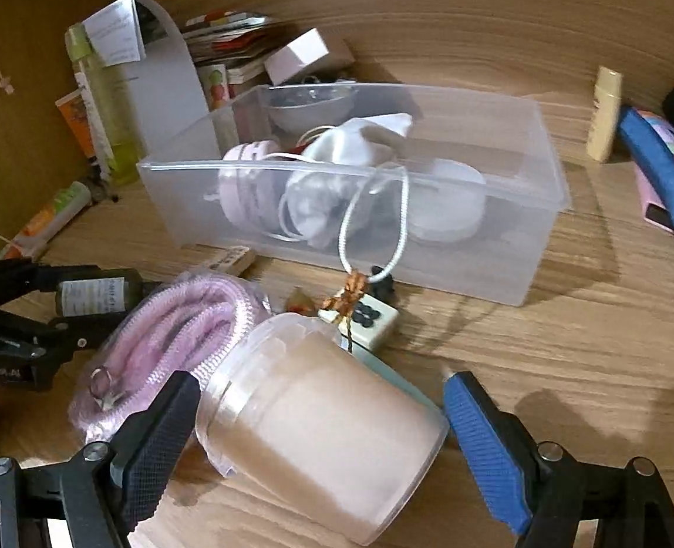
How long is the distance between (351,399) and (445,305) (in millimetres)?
110

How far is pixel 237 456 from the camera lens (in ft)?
0.332

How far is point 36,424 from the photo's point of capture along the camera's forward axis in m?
0.160

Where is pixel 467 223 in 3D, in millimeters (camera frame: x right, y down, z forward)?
(61, -24, 162)

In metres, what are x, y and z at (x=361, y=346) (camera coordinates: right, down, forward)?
(0.012, 0.034, 0.168)

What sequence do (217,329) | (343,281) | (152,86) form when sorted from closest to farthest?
1. (217,329)
2. (343,281)
3. (152,86)

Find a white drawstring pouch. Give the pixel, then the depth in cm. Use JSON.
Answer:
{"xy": [327, 187], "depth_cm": 18.0}

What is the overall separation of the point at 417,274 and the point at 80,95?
477 millimetres

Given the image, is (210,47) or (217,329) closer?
(217,329)

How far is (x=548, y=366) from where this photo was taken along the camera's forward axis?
0.517 feet

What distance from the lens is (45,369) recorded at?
0.424 ft

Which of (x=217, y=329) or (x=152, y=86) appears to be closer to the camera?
(x=217, y=329)

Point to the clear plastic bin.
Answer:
(444,269)

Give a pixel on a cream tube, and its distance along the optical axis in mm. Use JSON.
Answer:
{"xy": [606, 114], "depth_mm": 259}

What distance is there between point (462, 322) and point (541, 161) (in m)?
0.110

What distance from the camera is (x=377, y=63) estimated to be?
36.5 cm

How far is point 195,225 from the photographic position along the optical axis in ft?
0.806

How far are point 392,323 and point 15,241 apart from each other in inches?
16.61

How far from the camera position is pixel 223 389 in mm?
103

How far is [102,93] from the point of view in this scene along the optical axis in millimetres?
321
